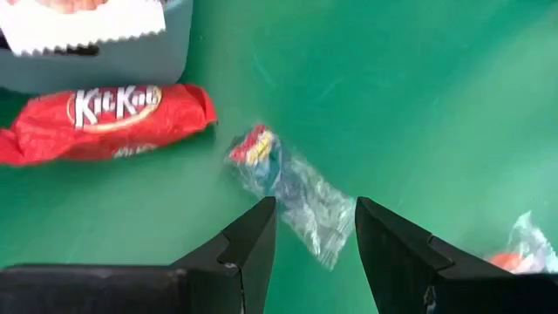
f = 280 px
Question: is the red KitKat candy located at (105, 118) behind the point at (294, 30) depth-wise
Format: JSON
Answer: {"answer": false}

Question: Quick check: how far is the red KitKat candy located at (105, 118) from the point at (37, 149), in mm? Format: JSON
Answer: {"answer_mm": 25}

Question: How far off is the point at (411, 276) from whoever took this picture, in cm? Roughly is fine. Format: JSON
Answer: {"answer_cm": 6}

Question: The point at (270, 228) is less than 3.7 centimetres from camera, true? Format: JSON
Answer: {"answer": false}

